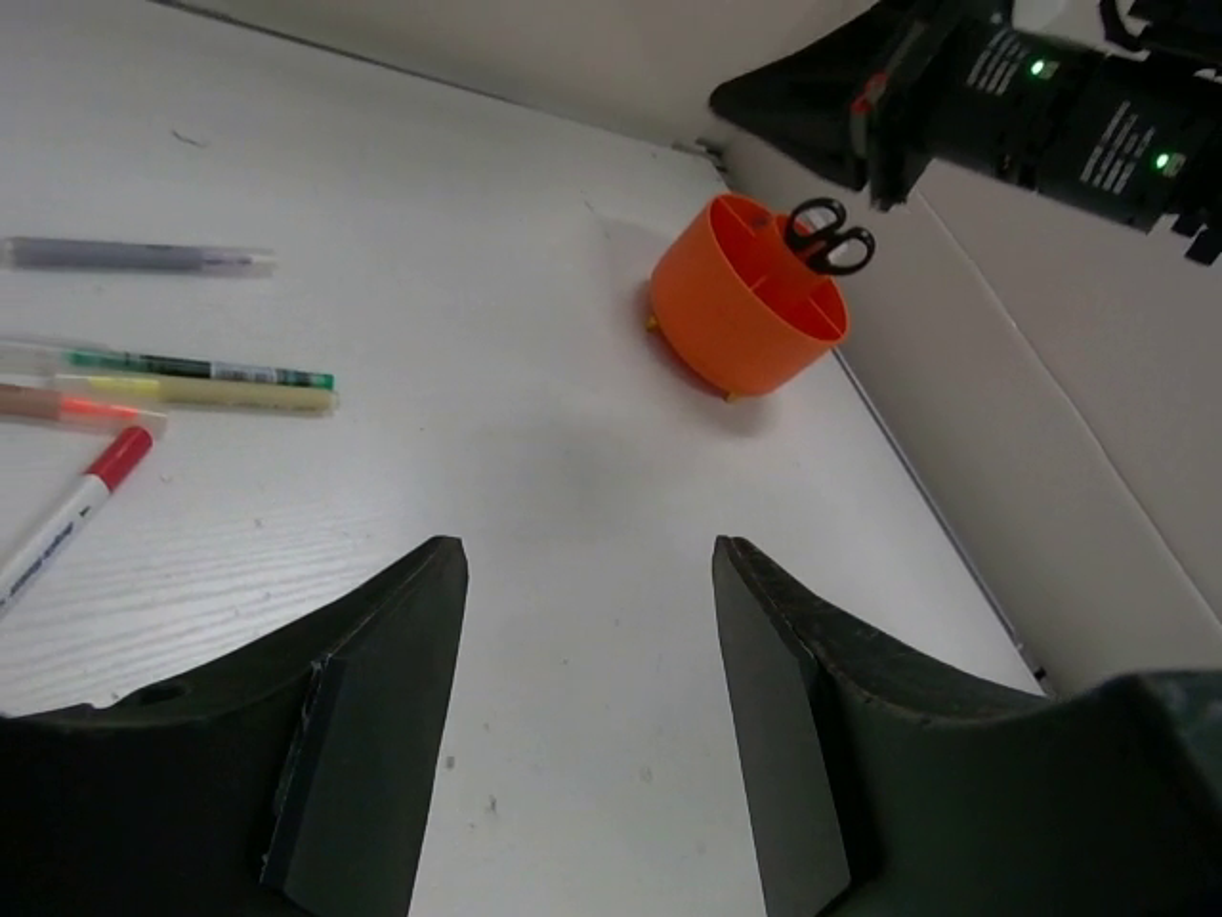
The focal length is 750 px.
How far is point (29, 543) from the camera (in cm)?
27.3
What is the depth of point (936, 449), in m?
0.797
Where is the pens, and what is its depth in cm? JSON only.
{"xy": [191, 386], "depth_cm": 33.7}
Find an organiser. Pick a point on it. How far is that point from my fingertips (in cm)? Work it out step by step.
Where the fingertips would meet: at (586, 550), depth ≈ 14.9 cm
Organiser: at (736, 316), depth ≈ 54.0 cm
Forward = object depth − fingertip depth = 54.0 − 14.9 = 39.1 cm
Right of the fingertips ≈ 9.2 cm
Down from the fingertips ≈ -12.7 cm
Distance = √(forward² + right² + down²) = √(39.1² + 9.2² + (-12.7)²) = 42.1 cm
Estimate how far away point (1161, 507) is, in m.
0.666
